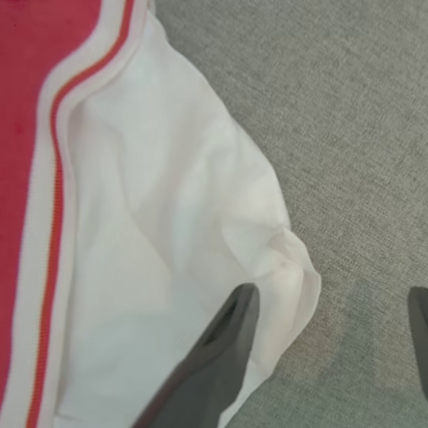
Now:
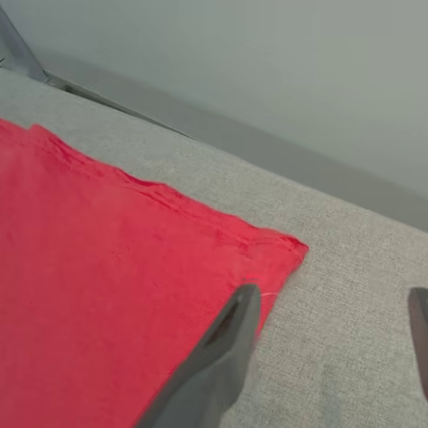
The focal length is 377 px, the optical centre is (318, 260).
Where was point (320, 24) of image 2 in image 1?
out of view
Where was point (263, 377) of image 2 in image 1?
[336, 164]
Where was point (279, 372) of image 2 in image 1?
[363, 160]
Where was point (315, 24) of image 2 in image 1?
out of view
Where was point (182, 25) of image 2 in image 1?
out of view
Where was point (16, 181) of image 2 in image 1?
out of view
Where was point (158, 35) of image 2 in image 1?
out of view
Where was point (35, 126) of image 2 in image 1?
out of view
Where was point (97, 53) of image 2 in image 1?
out of view
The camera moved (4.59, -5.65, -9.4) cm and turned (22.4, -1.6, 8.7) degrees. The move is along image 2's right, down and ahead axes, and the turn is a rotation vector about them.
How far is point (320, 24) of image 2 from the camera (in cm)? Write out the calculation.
In image 1: out of view, so can't triangulate
Depth ≈ 35.5 cm
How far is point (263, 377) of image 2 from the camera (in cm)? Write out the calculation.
In image 1: (336, 164)
Lens distortion: small
With the camera's turn undone = (336, 164) rotated by (-22.4, 1.6, -8.7) degrees = (343, 311)
Shift in x = 343 − 263 = 80 px
Pixels from centre = 343 − 318 = 25 px
Depth = (focal length × move right − pixels from centre × move ahead) ÷ shift = (377 × 4.59 − 25 × (-9.4)) ÷ 80 = (1730.43 − (-235)) ÷ 80 = 1965.43 ÷ 80 = 24.6 cm
